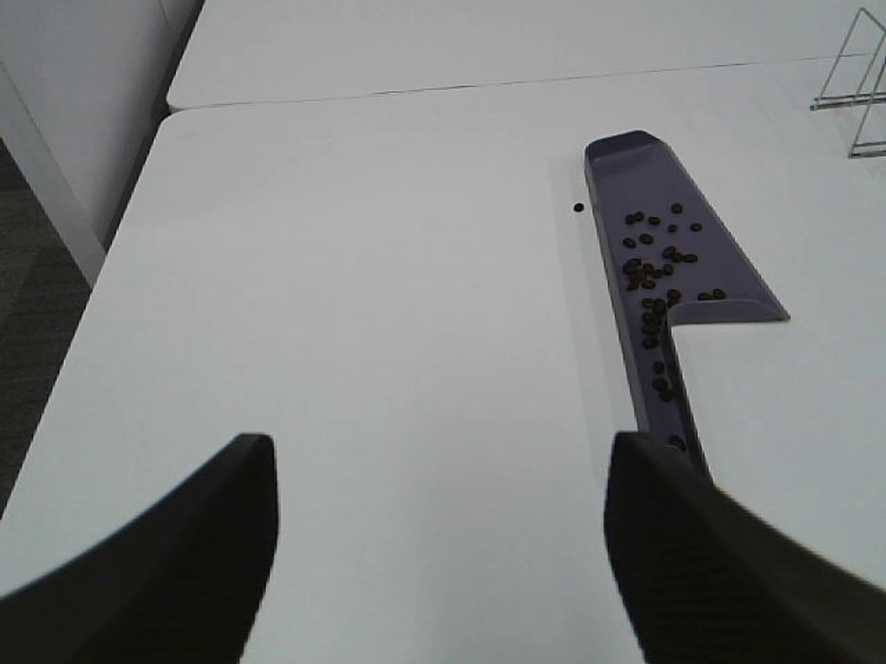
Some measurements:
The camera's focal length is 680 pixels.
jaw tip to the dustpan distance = 0.434 m
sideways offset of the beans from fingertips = Right by 0.165 m
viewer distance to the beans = 0.507 m
